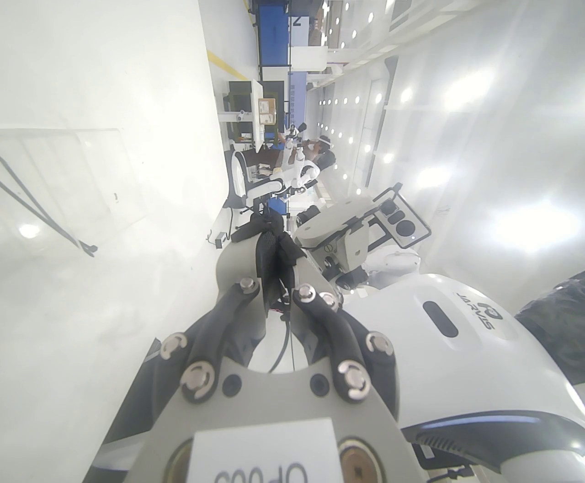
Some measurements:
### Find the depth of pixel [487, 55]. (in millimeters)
The depth is 3363 millimeters.

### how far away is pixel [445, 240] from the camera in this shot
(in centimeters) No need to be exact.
The camera is 431 centimeters from pixel [445, 240].

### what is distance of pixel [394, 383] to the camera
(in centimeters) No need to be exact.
Around 6 centimeters.

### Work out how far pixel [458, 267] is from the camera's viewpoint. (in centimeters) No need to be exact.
I'd estimate 411 centimeters.

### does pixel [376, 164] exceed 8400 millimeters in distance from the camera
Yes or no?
No.

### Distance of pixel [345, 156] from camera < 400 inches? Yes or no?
Yes.

